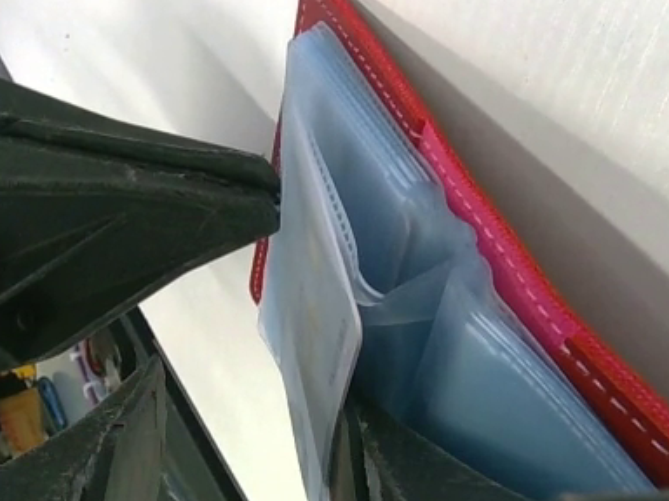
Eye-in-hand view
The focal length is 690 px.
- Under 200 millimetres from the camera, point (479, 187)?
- Yep.
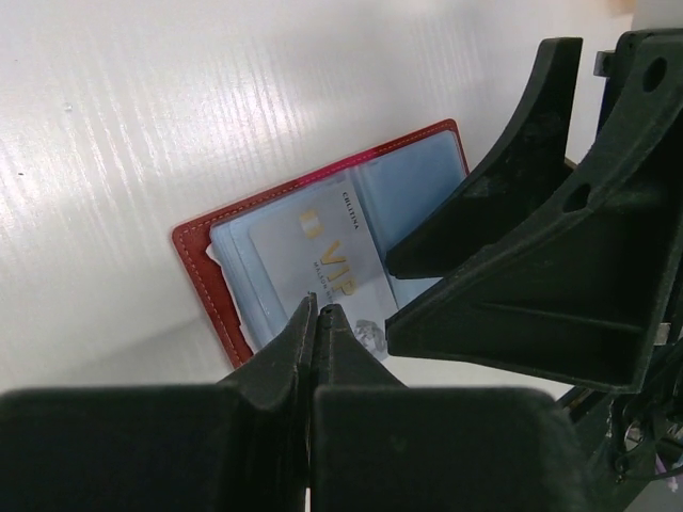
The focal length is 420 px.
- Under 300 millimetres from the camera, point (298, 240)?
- Yep.
